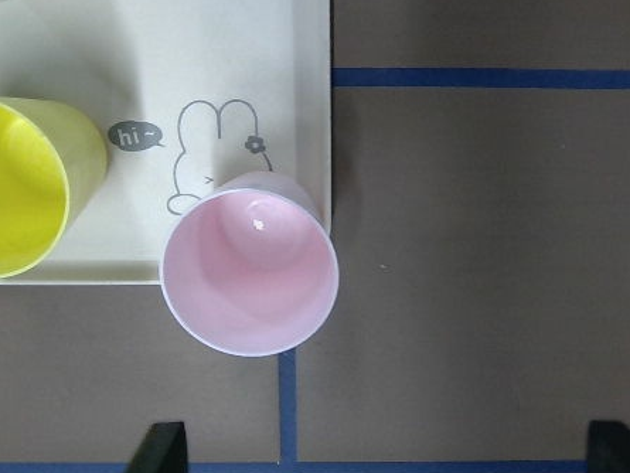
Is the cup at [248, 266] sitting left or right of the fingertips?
Left.

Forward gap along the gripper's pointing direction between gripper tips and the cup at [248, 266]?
Roughly 8.2in.

